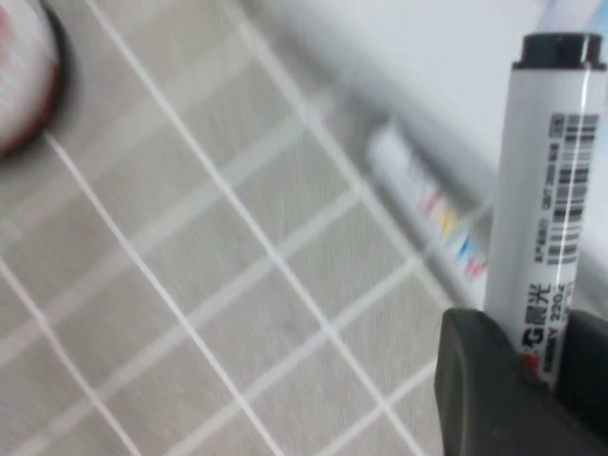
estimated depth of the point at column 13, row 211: 25.7 cm
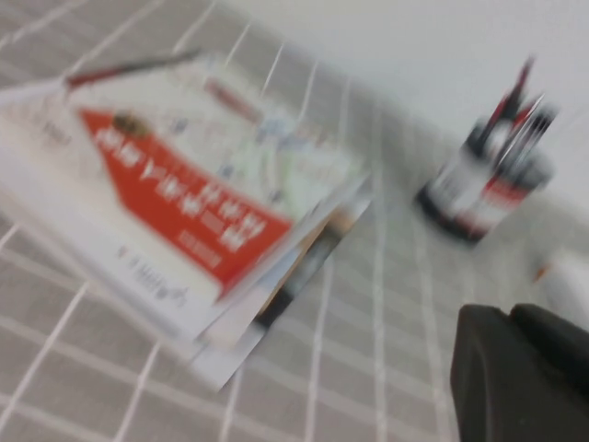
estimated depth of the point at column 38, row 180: 33.6 cm
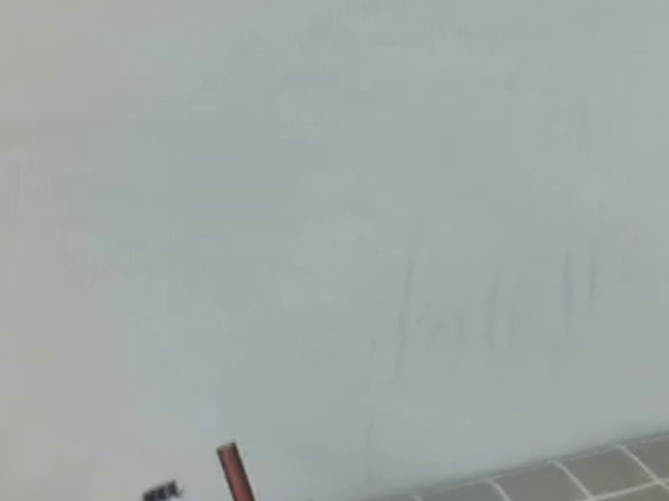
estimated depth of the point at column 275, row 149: 57.7 cm
